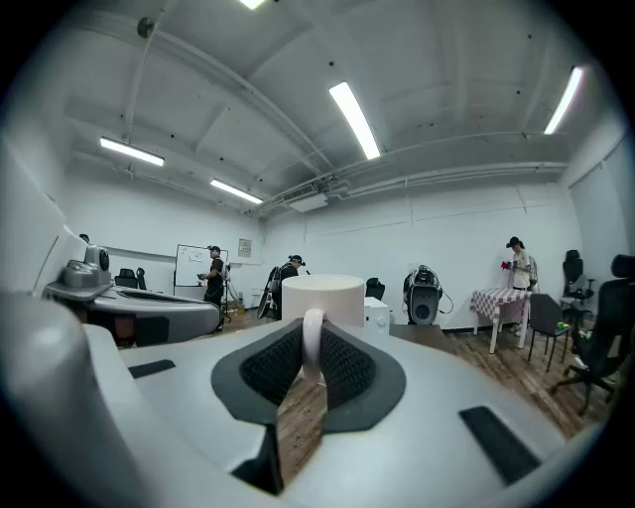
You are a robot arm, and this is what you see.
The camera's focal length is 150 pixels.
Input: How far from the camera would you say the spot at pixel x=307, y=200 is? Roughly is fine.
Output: 11 feet
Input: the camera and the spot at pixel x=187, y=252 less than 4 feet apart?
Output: no
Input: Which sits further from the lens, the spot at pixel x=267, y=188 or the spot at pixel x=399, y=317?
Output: the spot at pixel x=267, y=188
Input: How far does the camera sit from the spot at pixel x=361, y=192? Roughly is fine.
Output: 9 feet
